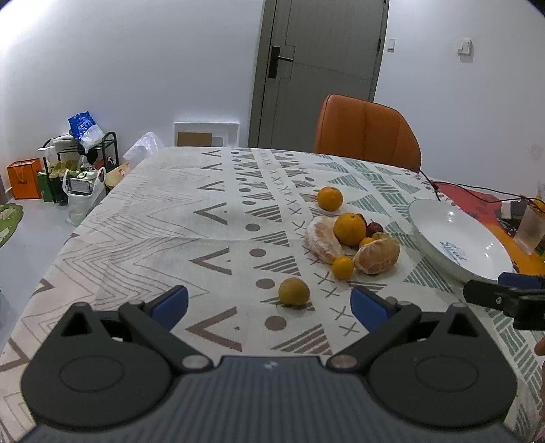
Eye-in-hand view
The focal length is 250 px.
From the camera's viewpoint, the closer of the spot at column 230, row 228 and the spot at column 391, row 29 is the spot at column 230, row 228.
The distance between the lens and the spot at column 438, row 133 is 104 centimetres.
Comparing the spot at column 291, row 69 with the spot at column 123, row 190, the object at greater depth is the spot at column 291, row 69.
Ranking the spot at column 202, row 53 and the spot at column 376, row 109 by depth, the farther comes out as the spot at column 202, row 53.
